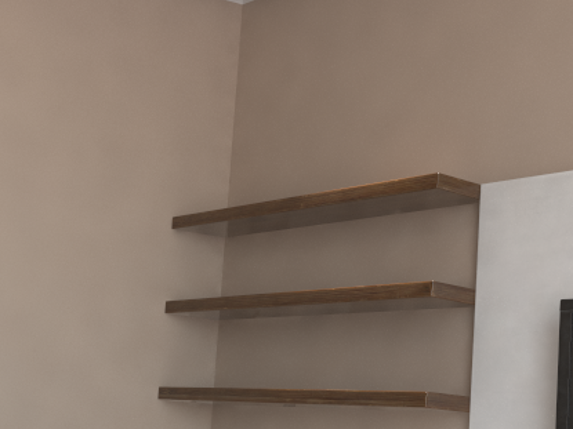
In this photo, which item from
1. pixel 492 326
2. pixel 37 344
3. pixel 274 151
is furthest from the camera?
pixel 274 151

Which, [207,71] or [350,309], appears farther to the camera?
[207,71]

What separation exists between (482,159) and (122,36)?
5.17 feet

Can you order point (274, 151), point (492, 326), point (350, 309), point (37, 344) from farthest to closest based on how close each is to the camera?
1. point (274, 151)
2. point (37, 344)
3. point (350, 309)
4. point (492, 326)

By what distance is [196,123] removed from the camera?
4775 mm

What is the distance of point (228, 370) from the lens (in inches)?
182

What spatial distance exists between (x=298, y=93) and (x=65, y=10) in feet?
3.02

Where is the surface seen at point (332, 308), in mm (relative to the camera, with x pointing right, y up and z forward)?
(151, -314, 4044)

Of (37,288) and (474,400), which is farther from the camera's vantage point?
(37,288)

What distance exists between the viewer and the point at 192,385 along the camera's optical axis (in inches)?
182

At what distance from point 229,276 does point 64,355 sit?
0.73 m

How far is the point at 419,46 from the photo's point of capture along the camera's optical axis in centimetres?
413

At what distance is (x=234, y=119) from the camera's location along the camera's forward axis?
16.0 ft

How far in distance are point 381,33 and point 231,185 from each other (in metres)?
0.91

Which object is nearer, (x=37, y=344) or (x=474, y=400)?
(x=474, y=400)

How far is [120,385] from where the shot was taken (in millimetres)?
4468

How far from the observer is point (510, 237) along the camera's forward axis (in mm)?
3632

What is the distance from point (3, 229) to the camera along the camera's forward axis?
4321 mm

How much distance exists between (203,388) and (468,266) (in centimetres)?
112

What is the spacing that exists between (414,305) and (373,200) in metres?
0.36

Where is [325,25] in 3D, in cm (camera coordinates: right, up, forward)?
(14, 70, 453)

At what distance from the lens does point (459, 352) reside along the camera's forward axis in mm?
3756

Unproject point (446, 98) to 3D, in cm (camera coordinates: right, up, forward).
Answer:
(52, 38, 399)
